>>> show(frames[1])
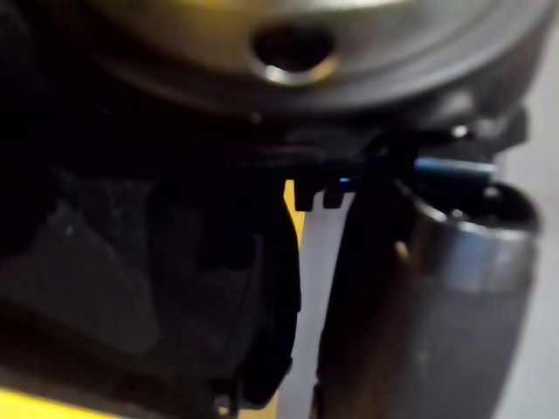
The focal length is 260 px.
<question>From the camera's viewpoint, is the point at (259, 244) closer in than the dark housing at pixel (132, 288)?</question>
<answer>Nope</answer>
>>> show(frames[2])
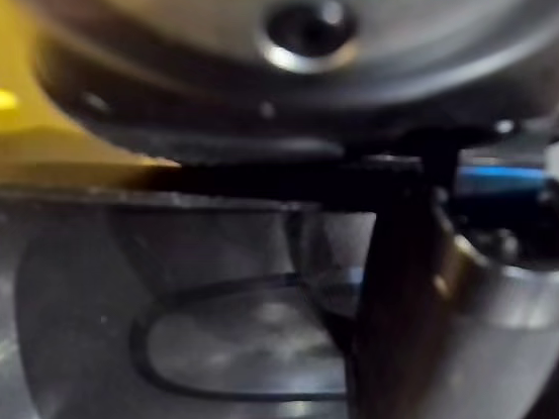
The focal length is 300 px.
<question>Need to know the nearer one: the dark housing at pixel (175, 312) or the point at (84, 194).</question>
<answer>point at (84, 194)</answer>
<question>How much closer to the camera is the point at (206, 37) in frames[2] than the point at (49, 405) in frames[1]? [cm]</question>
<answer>4.7</answer>
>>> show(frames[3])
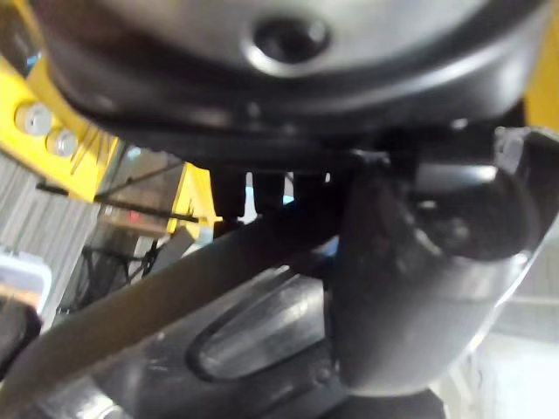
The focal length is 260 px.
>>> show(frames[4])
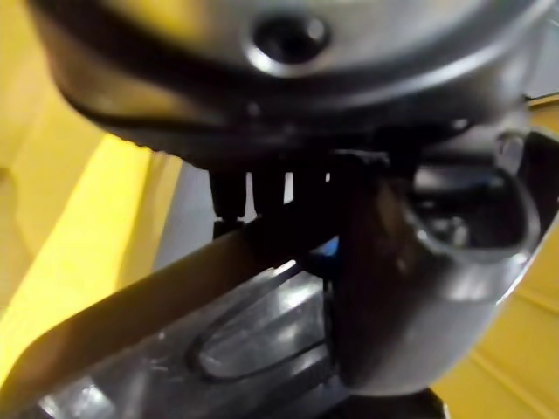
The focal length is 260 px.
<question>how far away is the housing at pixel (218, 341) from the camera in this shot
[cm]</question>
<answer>7.9</answer>
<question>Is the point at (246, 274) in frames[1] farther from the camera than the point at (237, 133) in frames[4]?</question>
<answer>Yep</answer>
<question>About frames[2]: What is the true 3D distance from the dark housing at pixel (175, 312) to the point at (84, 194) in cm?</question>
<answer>6.0</answer>
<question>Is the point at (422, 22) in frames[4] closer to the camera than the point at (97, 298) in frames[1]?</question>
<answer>Yep</answer>
